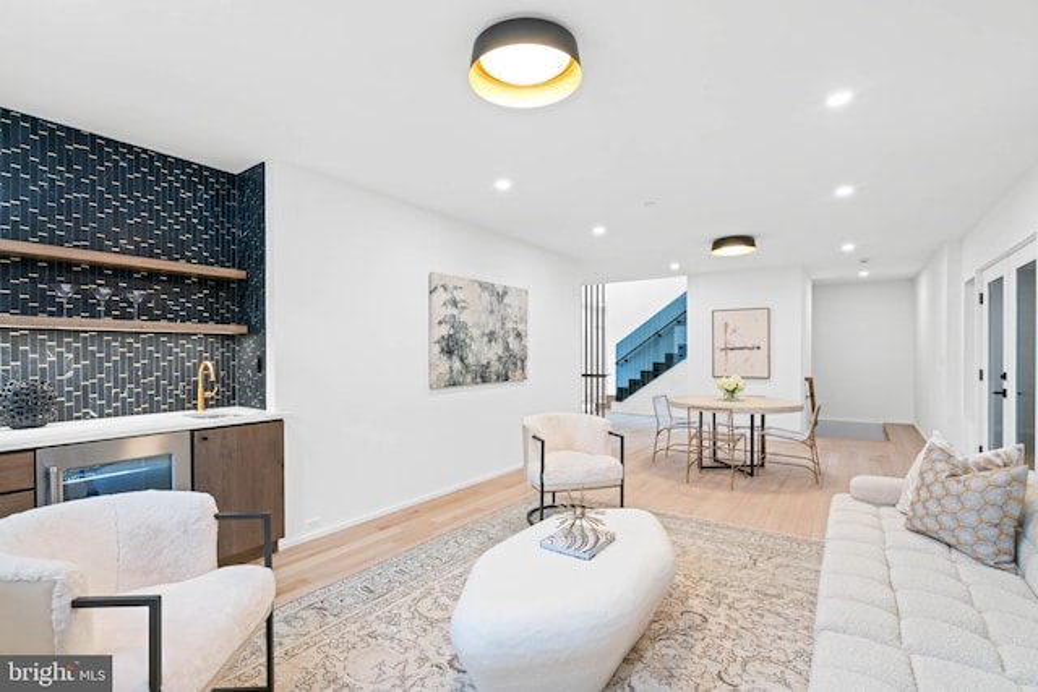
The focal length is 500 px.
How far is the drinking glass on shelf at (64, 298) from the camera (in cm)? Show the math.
Endpoints: (68, 282), (62, 316)
True span ~ 19.1 cm
Span in pixels = sqrt((68 - 62)**2 + (316 - 282)**2) = 35 px
Depth = focal length * true span / span in pixels = 500 * 19.1 / 35 = 272.9 cm
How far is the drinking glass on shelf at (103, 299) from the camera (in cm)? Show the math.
Endpoints: (107, 286), (100, 317)
True span ~ 18.6 cm
Span in pixels = sqrt((107 - 100)**2 + (317 - 286)**2) = 32 px
Depth = focal length * true span / span in pixels = 500 * 18.6 / 32 = 290.6 cm
